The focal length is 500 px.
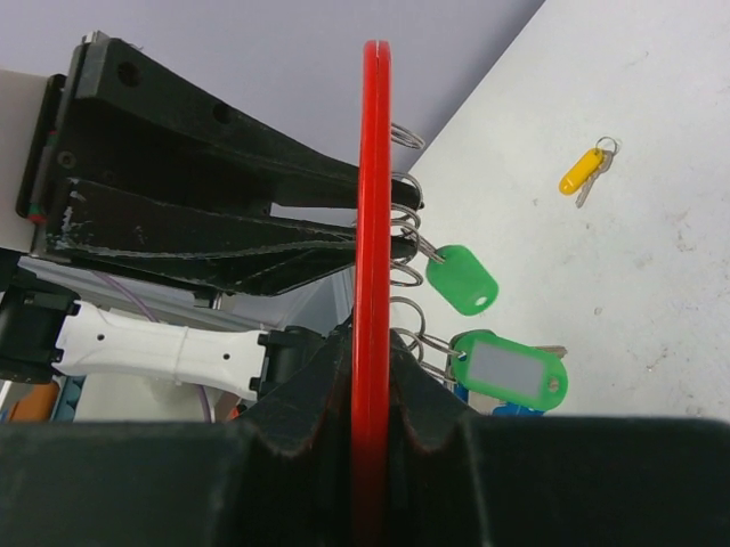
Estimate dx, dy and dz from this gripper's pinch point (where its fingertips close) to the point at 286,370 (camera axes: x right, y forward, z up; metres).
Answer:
(-0.080, 0.359, -0.082)

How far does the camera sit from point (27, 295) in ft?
1.54

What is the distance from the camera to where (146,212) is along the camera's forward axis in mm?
160

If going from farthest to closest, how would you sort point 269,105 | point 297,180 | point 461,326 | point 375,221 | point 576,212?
point 269,105 → point 461,326 → point 576,212 → point 297,180 → point 375,221

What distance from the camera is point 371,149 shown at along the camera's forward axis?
0.320 feet

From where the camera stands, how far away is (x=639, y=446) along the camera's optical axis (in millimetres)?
31

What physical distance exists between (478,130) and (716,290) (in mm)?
347

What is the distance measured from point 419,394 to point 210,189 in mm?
134

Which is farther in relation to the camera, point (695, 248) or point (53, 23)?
point (53, 23)

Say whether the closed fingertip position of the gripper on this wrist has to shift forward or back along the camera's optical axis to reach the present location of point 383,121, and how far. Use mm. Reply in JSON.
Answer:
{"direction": "back", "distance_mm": 48}

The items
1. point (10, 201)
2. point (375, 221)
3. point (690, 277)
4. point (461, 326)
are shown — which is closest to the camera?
point (375, 221)

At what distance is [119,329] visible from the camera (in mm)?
489

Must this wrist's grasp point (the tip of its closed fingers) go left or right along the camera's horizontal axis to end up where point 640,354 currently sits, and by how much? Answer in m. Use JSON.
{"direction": "right", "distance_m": 0.194}

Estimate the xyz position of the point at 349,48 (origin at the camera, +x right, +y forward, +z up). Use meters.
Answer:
(-0.018, 0.594, 0.271)

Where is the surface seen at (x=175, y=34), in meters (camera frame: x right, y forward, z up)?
(-0.214, 0.558, 0.269)

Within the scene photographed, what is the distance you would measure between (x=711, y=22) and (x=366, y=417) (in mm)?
456

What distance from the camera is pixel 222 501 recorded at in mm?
34

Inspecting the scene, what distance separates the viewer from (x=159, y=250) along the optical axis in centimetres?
16.3

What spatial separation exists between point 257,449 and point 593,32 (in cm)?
56.0

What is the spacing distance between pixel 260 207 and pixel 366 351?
0.13 m

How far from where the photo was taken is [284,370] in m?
0.51

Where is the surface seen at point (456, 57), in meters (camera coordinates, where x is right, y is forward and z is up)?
(0.116, 0.620, 0.273)

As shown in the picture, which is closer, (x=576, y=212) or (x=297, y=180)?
(x=297, y=180)

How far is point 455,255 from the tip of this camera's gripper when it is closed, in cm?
5.7

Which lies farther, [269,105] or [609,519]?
[269,105]

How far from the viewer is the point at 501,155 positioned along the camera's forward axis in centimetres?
54.2
